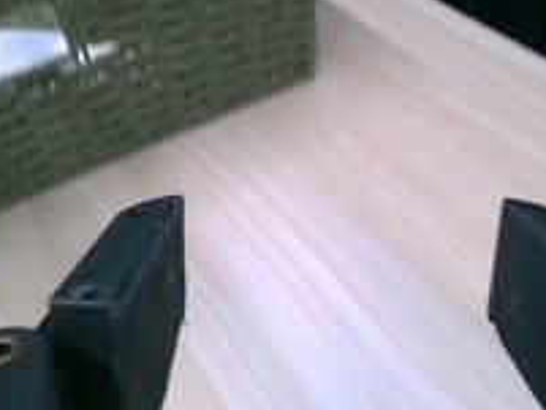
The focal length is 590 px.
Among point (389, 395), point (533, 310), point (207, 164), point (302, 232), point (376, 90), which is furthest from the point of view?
point (376, 90)

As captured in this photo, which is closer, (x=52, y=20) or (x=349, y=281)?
(x=349, y=281)

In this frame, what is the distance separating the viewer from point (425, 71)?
395mm

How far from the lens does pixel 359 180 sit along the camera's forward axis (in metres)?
0.331

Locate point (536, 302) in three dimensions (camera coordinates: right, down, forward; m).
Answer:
(0.040, 0.015, 0.088)

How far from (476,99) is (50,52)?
28.2 centimetres

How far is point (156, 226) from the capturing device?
0.089 meters

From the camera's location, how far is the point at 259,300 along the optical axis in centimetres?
28.2

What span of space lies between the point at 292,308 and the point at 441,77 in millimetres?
204

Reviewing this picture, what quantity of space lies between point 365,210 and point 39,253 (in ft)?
0.563

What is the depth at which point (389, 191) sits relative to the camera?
1.064 feet

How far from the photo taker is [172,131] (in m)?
0.358

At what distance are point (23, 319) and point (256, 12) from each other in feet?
0.677

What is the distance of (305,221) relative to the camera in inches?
12.31

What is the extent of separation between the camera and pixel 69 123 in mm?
316

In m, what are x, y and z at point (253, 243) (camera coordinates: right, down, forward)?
(-0.010, 0.020, 0.305)

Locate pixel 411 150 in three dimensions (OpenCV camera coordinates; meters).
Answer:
(0.082, -0.032, 0.345)

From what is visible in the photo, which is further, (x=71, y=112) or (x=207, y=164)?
(x=207, y=164)

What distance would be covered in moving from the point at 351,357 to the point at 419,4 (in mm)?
304

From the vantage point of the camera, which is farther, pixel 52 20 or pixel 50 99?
pixel 52 20

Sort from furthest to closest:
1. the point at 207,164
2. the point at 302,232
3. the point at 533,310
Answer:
the point at 207,164 > the point at 302,232 > the point at 533,310

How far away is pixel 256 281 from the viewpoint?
0.289 metres

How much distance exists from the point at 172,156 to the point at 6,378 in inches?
11.54
